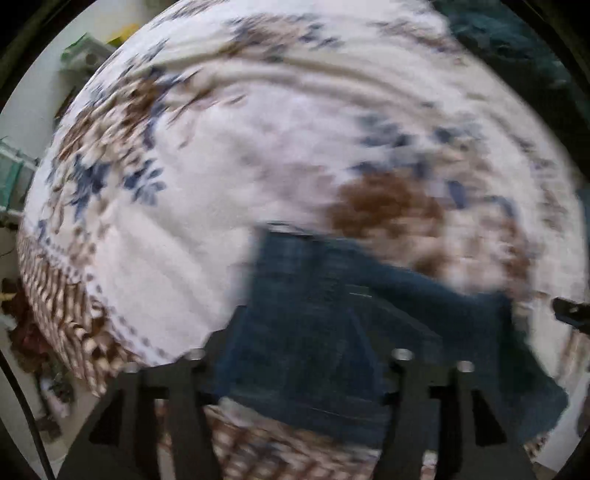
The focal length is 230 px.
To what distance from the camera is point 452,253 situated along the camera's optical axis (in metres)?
0.208

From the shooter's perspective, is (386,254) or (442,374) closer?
(442,374)

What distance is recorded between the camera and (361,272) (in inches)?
7.17

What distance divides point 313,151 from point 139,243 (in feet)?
0.717

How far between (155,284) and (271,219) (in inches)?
5.62

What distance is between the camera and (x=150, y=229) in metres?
0.214

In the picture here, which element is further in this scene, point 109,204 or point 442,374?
point 109,204

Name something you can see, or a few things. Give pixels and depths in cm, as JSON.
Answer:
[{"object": "floral blanket", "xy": [207, 258], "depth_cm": 21.0}]

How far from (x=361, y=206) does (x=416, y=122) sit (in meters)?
0.153

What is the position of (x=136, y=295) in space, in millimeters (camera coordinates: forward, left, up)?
(201, 177, -49)

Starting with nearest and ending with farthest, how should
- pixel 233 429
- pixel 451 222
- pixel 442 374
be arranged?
pixel 442 374, pixel 233 429, pixel 451 222

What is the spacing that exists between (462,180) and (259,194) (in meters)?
0.250

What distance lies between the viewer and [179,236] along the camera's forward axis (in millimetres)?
213

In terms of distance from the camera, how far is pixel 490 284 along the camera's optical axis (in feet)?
0.661

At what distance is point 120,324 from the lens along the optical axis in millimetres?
192

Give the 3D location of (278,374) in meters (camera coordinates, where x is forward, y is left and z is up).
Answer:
(0.161, 0.014, -0.099)

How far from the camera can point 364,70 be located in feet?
0.784

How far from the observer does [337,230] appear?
212mm
